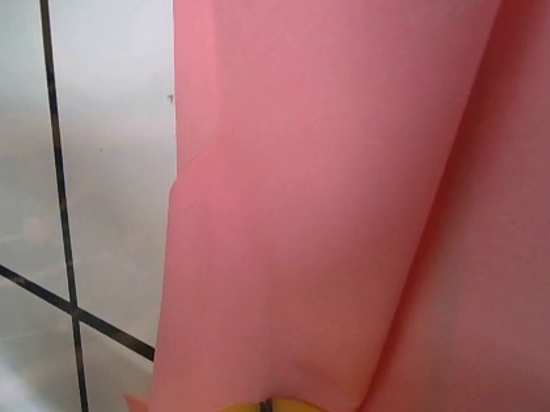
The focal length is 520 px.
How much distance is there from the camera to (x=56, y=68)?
121 mm

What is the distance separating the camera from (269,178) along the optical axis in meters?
0.08

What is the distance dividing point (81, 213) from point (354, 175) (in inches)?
3.11

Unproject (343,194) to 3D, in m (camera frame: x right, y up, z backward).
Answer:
(0.010, 0.002, -0.074)

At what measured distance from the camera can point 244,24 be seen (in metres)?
0.08

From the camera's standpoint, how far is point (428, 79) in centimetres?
6.4

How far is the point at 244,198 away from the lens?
0.09 metres

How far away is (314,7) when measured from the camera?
0.239ft

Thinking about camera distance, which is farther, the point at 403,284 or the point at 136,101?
the point at 136,101

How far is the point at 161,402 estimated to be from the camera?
11.4 centimetres

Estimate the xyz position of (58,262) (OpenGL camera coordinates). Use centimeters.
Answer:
(-6.0, -1.5, -13.9)

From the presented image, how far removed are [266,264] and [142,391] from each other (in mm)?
60

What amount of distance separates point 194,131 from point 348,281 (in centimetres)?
3.9

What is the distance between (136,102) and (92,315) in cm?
6.0

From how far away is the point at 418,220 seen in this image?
2.70 inches

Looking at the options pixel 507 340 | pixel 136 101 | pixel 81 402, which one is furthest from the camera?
pixel 81 402

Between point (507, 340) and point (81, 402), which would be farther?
point (81, 402)

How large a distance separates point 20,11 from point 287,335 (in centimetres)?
10.4

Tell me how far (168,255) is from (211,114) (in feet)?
0.10

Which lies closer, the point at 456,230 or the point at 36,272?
the point at 456,230

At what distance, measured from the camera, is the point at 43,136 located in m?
0.13

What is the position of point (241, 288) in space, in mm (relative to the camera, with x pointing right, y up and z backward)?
(-6, -15, -91)

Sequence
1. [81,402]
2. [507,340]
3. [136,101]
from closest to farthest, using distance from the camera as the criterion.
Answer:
[507,340] < [136,101] < [81,402]
